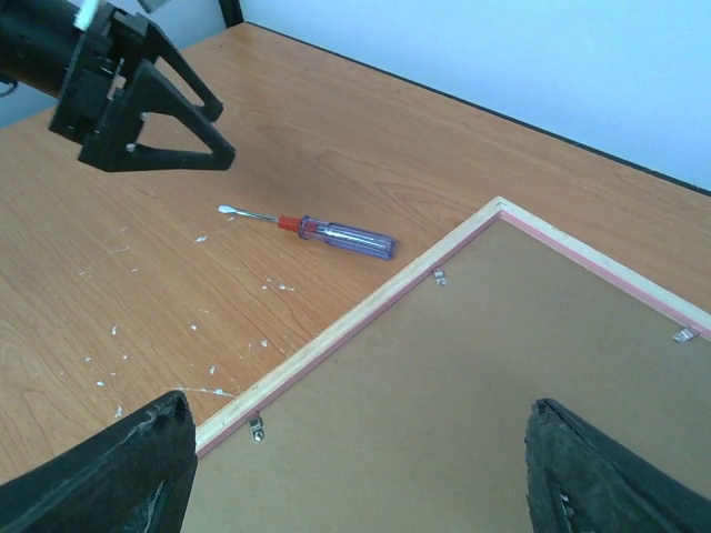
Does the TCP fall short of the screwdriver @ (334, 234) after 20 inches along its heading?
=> no
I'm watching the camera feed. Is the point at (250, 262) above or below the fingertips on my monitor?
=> above
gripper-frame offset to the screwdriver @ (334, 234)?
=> left by 1.0 inches, down by 3.8 inches, forward by 12.4 inches
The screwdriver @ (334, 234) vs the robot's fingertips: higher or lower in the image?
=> higher
